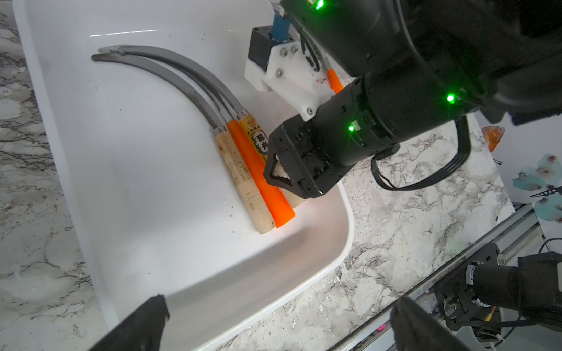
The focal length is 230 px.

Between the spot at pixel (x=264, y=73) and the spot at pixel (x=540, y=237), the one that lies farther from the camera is the spot at pixel (x=540, y=237).
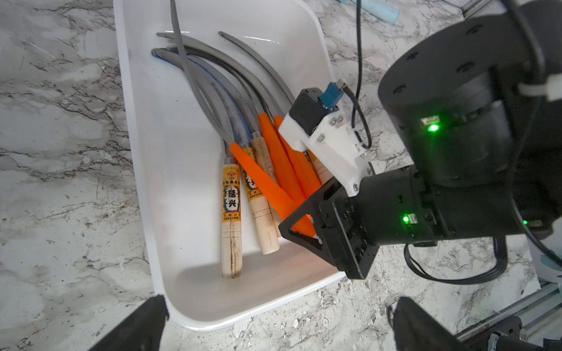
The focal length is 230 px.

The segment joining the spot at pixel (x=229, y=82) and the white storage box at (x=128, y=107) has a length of 148 mm.
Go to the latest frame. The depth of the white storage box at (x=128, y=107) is 208 mm.
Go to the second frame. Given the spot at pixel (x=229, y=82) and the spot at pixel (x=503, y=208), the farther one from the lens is the spot at pixel (x=229, y=82).
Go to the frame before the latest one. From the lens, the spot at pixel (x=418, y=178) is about 443 mm away.
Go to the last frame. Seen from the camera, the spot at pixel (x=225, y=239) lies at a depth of 272 mm.
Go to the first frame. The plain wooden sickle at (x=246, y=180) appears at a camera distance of 282 mm.
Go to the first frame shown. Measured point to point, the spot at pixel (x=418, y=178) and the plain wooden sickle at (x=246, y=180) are 341 mm apart.
